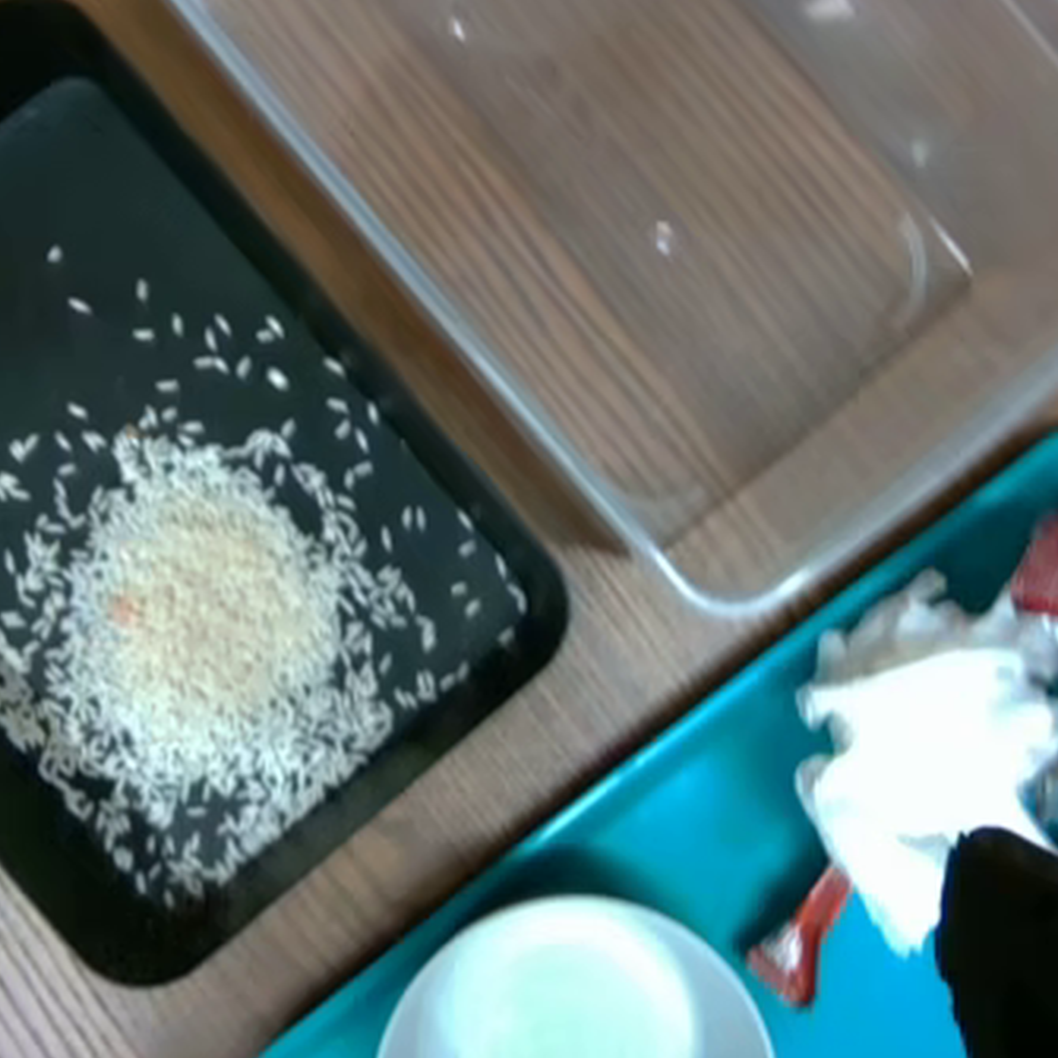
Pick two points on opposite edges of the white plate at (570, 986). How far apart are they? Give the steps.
Real size ≈ 10.5 cm
Edge pixels: (412, 983), (740, 983)
Apparent size = 740 − 412 = 328 px
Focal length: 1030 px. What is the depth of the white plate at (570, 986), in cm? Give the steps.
Distance = focal length × real size ÷ apparent size = 1030 × 10.5 ÷ 328 = 33.0 cm
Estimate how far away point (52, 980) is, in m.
0.35
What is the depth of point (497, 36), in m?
0.36
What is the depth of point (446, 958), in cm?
32.5
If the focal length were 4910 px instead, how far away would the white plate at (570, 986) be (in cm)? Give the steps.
Distance = focal length × real size ÷ apparent size = 4910 × 10.5 ÷ 328 = 157.2 cm
